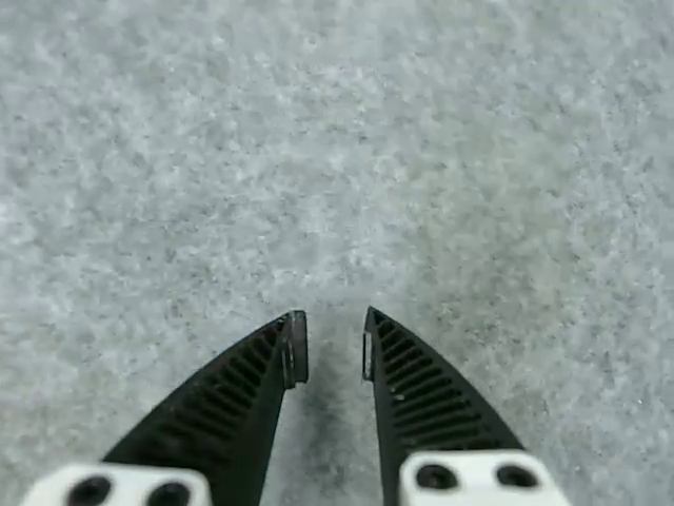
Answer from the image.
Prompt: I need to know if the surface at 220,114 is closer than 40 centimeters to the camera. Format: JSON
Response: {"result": true}

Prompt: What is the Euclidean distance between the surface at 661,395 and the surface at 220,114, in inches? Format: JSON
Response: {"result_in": 7.8}

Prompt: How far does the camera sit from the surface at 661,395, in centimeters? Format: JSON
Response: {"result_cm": 18.8}

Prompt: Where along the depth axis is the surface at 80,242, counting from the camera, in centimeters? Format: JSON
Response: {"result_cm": 15.0}

